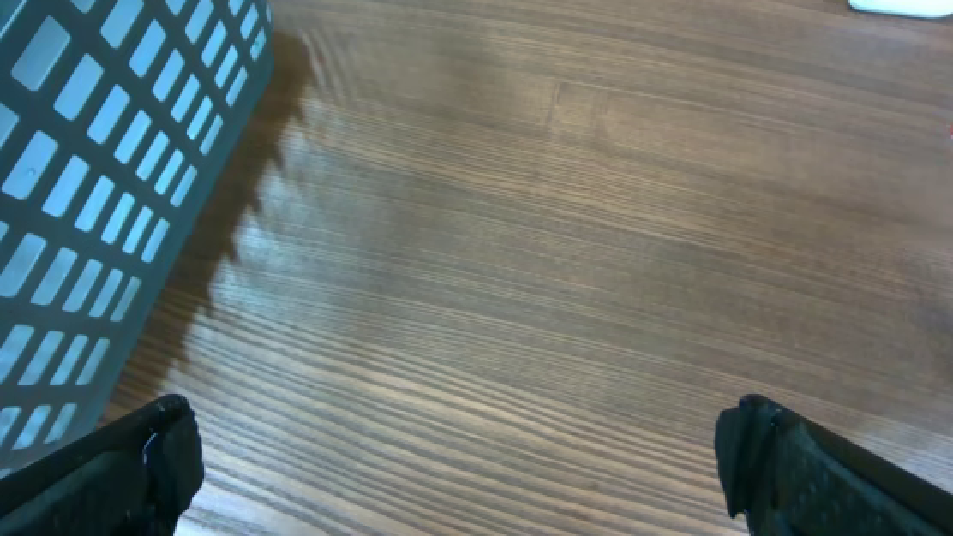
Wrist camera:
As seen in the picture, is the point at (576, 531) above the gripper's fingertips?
No.
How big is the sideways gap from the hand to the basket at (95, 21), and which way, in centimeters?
That's 14.8 cm left.
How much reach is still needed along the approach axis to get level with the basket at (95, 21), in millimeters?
Approximately 162 mm.
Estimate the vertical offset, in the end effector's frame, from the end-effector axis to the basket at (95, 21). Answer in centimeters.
Move 5.0 cm up.
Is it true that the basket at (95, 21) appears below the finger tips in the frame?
No.
